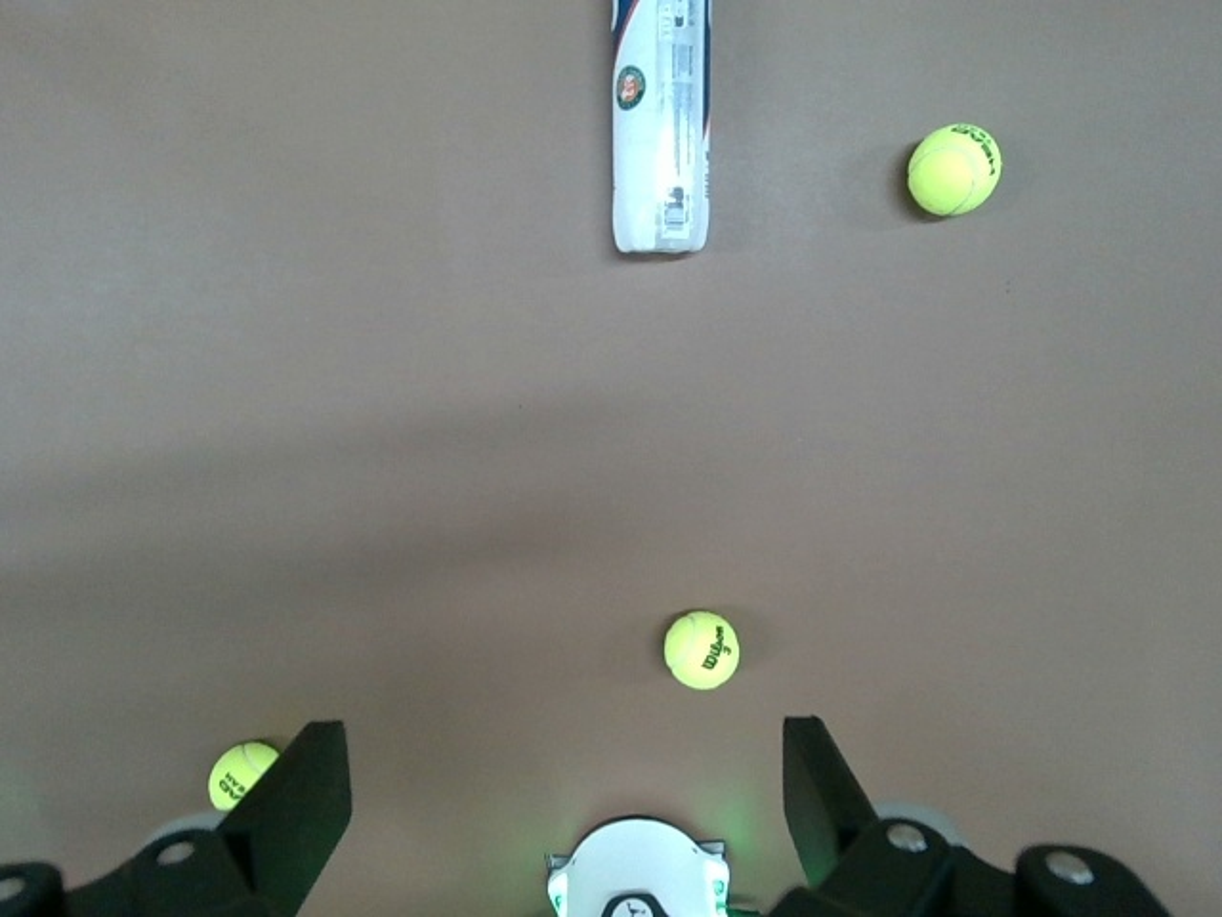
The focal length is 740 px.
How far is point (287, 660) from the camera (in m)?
0.727
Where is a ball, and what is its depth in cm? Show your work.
Position in the image: (957, 161)
Endpoints: (954, 125), (954, 214)
Span in pixels = 214 - 125 = 89 px
Physical span ≈ 6.5 cm
Depth = focal length · physical span / span in pixels = 740 · 6.5 / 89 = 54.0 cm
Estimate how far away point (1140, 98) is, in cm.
59.0
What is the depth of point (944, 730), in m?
0.739
